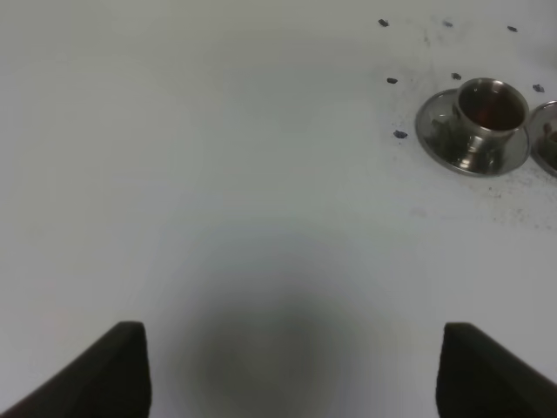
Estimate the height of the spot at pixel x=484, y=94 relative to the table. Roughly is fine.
1 inch
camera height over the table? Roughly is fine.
13 inches
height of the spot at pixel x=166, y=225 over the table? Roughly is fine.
0 inches
